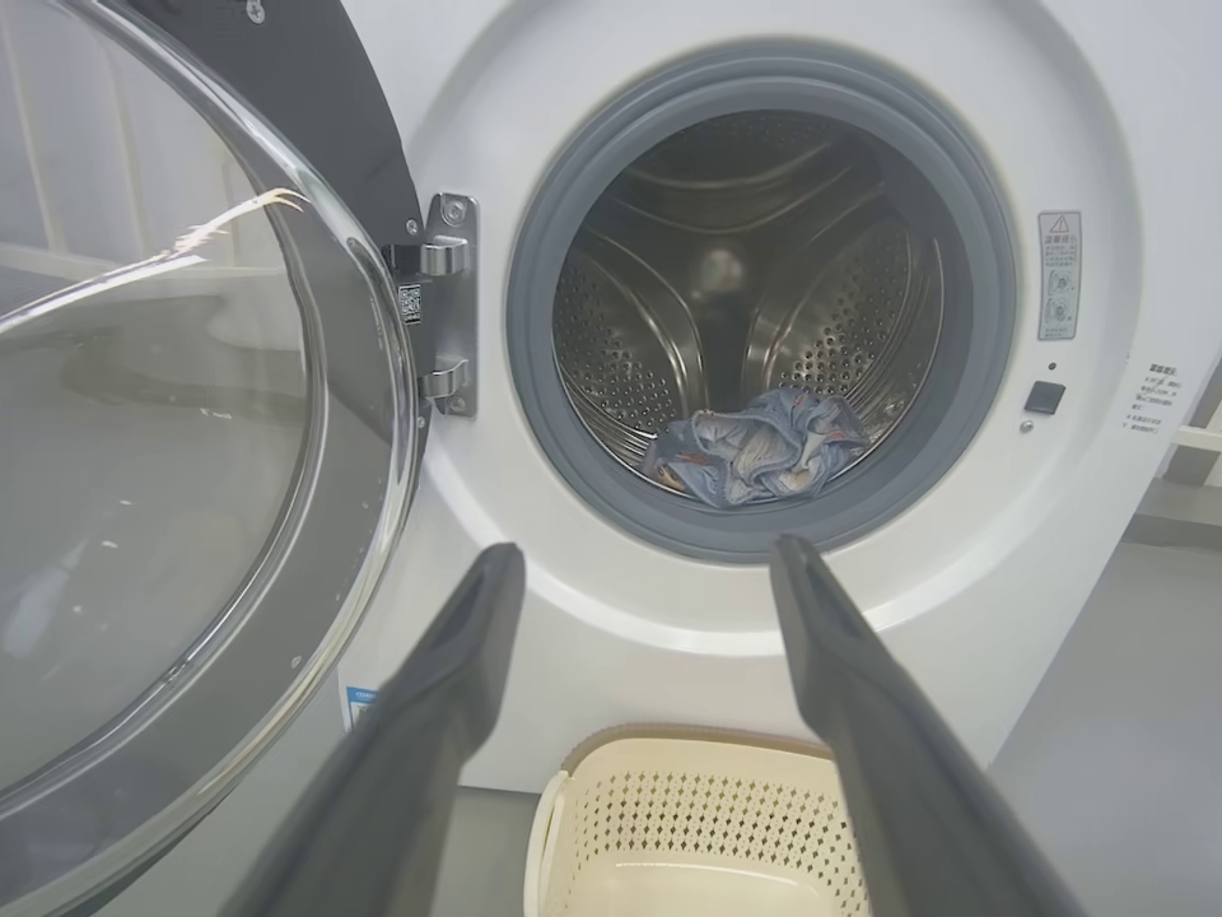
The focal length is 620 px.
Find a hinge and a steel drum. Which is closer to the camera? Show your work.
Hinge: pixel (448, 306), depth ≈ 38.7 cm
Steel drum: pixel (741, 280), depth ≈ 72.8 cm
Compare the depths: 38.7 < 72.8
Closer to the camera: hinge
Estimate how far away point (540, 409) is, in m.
0.425
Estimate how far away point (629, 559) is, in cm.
48.4
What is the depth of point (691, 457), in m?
0.541
